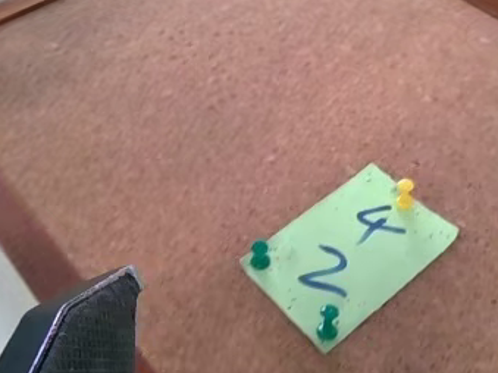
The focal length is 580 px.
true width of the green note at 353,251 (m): 0.052
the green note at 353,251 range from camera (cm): 24.2
